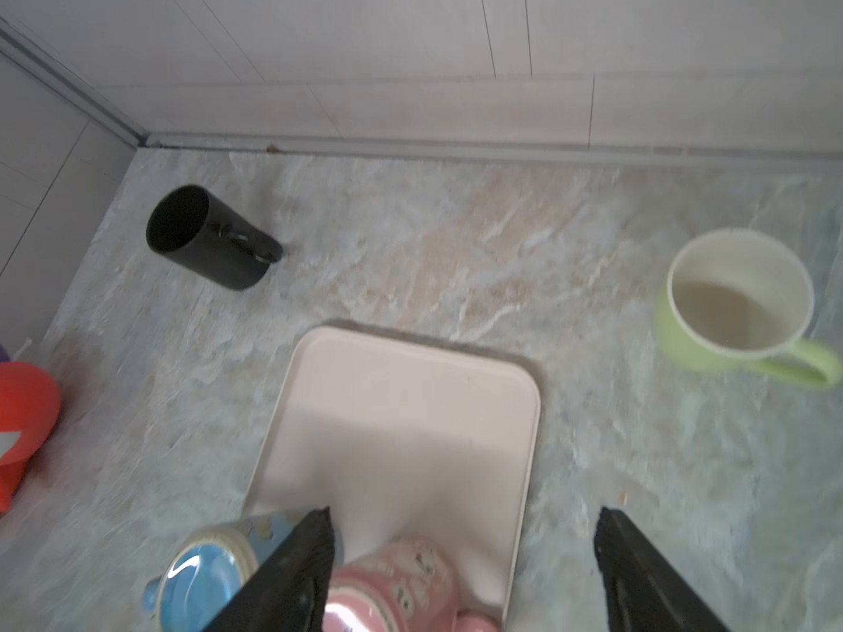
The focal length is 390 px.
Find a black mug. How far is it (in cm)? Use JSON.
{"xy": [224, 251], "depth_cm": 43.8}
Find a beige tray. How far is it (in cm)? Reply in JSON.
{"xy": [403, 429], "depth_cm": 39.0}
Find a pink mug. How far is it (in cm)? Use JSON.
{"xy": [395, 592], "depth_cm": 25.5}
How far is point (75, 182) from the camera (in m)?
0.617
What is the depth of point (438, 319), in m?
0.424
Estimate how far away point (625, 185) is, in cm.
42.7
